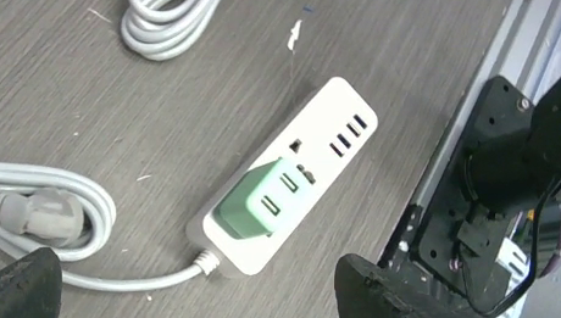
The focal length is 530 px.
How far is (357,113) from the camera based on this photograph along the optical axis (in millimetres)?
388

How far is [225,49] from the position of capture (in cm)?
38.6

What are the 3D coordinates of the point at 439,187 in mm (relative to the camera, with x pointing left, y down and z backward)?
(-126, 23, -444)

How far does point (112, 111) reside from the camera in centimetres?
33.4

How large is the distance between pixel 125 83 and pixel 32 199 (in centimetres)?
11.0

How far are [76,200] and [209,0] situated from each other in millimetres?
160

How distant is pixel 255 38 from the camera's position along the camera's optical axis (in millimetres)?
401

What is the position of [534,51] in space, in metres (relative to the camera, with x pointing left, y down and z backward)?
(-0.240, -0.101, -0.551)

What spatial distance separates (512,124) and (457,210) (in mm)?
107

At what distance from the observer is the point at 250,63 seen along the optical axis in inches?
15.48

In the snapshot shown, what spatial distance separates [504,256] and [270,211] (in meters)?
0.262

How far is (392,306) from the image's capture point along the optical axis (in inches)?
4.15

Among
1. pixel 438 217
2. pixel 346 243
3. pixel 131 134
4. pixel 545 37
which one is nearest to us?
pixel 131 134

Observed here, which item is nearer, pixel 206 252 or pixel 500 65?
pixel 206 252

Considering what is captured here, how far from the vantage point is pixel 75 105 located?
0.323 m

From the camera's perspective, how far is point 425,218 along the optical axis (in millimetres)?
430

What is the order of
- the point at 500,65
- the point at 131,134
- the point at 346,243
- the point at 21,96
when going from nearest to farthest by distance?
the point at 21,96 < the point at 131,134 < the point at 346,243 < the point at 500,65

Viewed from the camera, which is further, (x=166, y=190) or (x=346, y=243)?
(x=346, y=243)

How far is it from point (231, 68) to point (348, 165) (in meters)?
0.114

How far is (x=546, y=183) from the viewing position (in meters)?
0.382

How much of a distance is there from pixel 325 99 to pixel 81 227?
0.189 meters

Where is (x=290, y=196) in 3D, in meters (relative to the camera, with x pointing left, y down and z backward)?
(-0.005, 0.021, -0.292)
